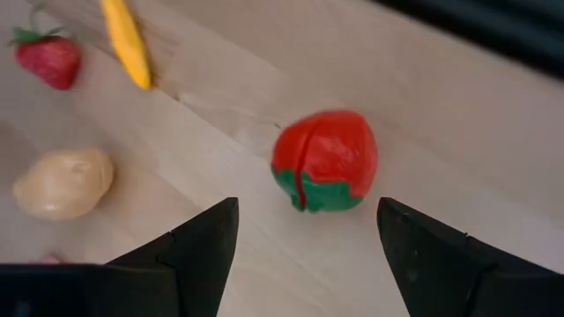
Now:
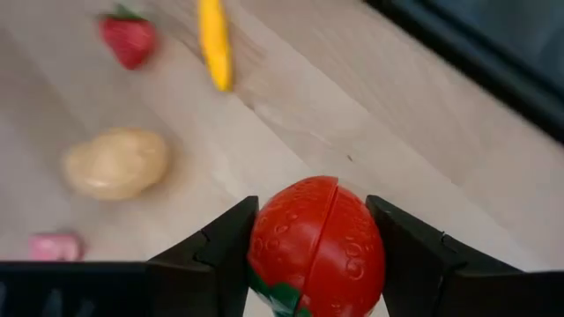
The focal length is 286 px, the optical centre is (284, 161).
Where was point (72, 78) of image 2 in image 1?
[21, 111]
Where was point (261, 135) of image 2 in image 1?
[190, 123]
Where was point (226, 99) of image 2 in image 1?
[152, 96]
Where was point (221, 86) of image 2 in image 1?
[143, 84]
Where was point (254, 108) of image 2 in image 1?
[179, 98]
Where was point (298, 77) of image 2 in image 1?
[211, 54]
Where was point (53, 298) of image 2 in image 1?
on the gripper
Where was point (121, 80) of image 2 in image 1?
[60, 102]
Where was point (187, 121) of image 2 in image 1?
[124, 126]
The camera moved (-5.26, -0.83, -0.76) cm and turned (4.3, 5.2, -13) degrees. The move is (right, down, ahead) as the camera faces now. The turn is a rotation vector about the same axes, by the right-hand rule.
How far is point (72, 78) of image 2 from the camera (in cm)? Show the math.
In image 1: (21, 111)
Lens distortion: small
With the camera's turn undone = (21, 111) rotated by (-4.3, -5.2, 13) degrees = (-8, 64)
Disparity in x = -8 − 72 = -80 px
Pixels from centre = -8 − 284 = -292 px
Depth = (focal length × move right − pixels from centre × move ahead) ÷ disparity = (286 × (-5.26) − (-292) × (-0.76)) ÷ (-80) = (-1504.36 − 221.92) ÷ (-80) = -1726.28 ÷ (-80) = 21.6 cm
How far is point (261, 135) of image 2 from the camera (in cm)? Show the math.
In image 1: (190, 123)
Lens distortion: small
With the camera's turn undone = (190, 123) rotated by (-4.3, -5.2, 13) degrees = (171, 120)
Disparity in x = 171 − 261 = -90 px
Pixels from centre = 171 − 284 = -113 px
Depth = (focal length × move right − pixels from centre × move ahead) ÷ disparity = (286 × (-5.26) − (-113) × (-0.76)) ÷ (-90) = (-1504.36 − 85.88) ÷ (-90) = -1590.24 ÷ (-90) = 17.7 cm
